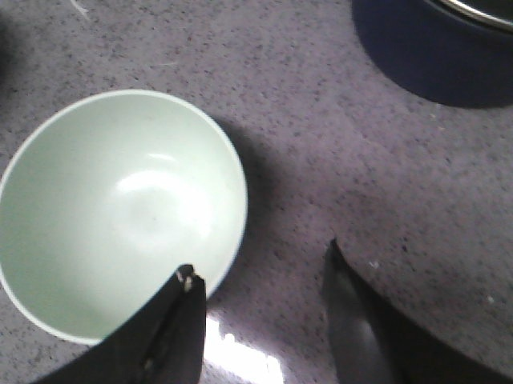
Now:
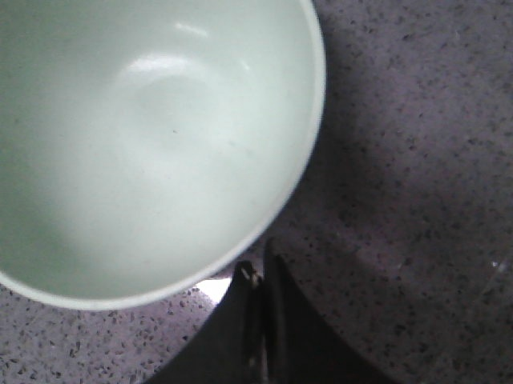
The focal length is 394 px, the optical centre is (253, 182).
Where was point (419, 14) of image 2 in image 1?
[300, 117]
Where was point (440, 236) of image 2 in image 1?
[338, 255]
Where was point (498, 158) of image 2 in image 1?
[363, 200]
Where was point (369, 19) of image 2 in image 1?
[270, 125]
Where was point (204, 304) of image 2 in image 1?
hidden
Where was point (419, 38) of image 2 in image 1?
[303, 132]
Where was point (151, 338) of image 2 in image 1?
hidden
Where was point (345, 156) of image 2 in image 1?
[272, 215]
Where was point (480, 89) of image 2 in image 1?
[344, 159]
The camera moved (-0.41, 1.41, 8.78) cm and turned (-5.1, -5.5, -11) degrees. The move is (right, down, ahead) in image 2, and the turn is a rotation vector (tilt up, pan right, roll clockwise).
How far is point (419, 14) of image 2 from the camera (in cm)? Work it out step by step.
Same point in image 1: (300, 117)
Lens distortion: small
Without the rotation = (300, 117) rotated by (5.1, 5.5, 11) degrees = (355, 93)
Shift in y = 93 − 14 = 79 px
Pixels from centre = 93 − 182 = -89 px
Depth = (focal length × move down − pixels from centre × move ahead) / shift = (394 × 1.41 − (-89) × 8.78) / 79 = (555.54 − (-781.42)) / 79 = 1336.96 / 79 = 16.9 cm
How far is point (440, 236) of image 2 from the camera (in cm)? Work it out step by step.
Same point in image 1: (338, 255)
Lens distortion: small
Without the rotation = (338, 255) rotated by (5.1, 5.5, 11) degrees = (364, 239)
Shift in x = 364 − 440 = -76 px
Pixels from centre = 364 − 253 = 111 px
Depth = (focal length × move right − pixels from centre × move ahead) / shift = (394 × (-0.41) − 111 × 8.78) / (-76) = (-161.54 − 974.58) / (-76) = -1136.12 / (-76) = 14.9 cm
